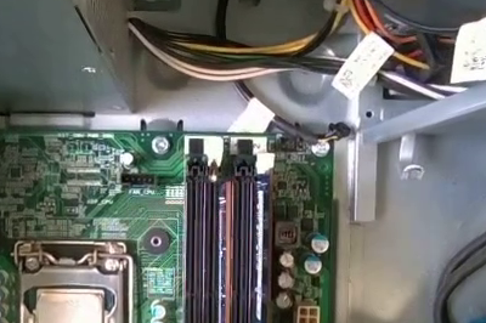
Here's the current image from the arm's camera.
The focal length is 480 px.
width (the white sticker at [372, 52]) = 0.5 inches.
